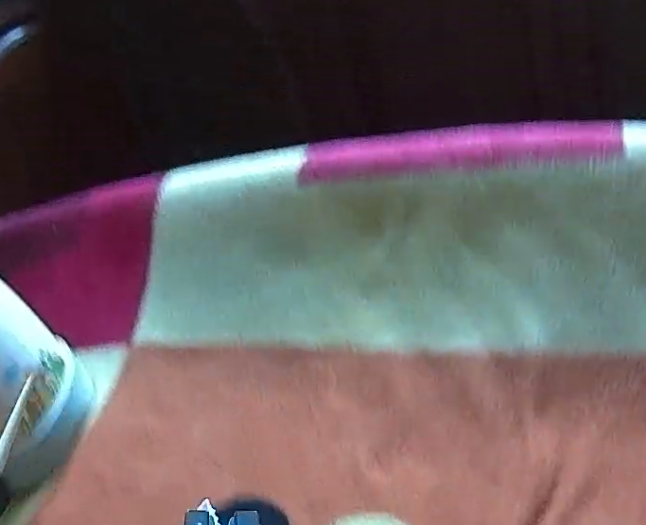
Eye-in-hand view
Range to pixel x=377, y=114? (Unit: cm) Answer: About 103.4 cm
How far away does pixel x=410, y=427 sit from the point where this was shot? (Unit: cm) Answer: About 22.2 cm
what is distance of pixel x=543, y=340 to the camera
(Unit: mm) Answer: About 223 mm
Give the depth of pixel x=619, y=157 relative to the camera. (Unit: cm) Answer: About 22.9 cm
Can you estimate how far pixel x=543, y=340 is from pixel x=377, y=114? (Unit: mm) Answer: About 863 mm
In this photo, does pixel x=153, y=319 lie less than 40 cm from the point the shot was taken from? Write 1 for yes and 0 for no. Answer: 1
